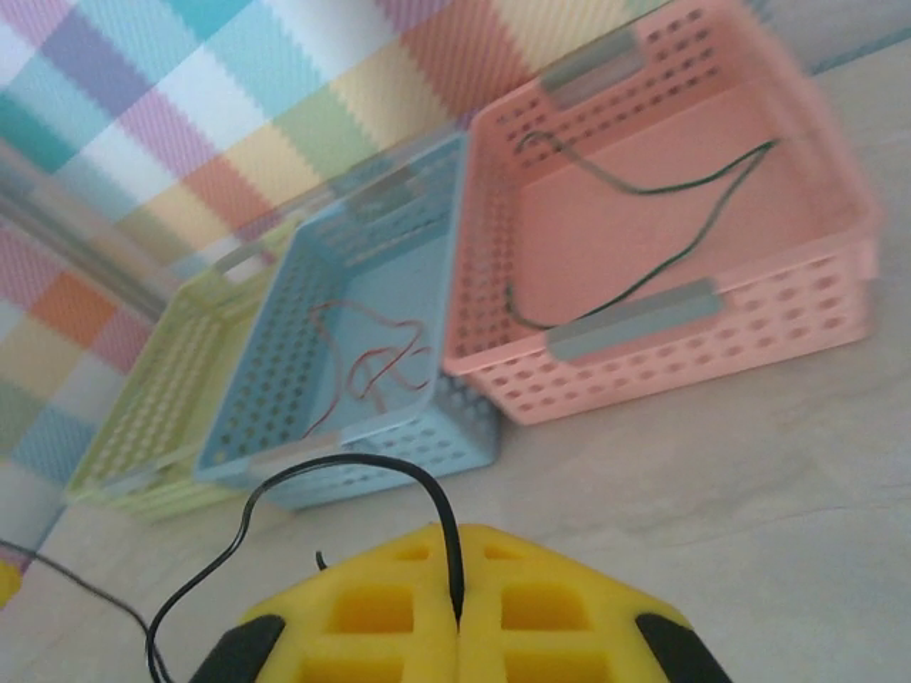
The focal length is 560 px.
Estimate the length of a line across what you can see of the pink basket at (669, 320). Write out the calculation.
Actual size ~ 21.6 cm
Edge pixels: (458, 250), (846, 150)
Size in the image = sqrt((846 - 458)**2 + (250 - 150)**2) = 401 px
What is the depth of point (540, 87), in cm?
46.2
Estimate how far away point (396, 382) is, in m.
0.45
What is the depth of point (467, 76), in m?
0.49
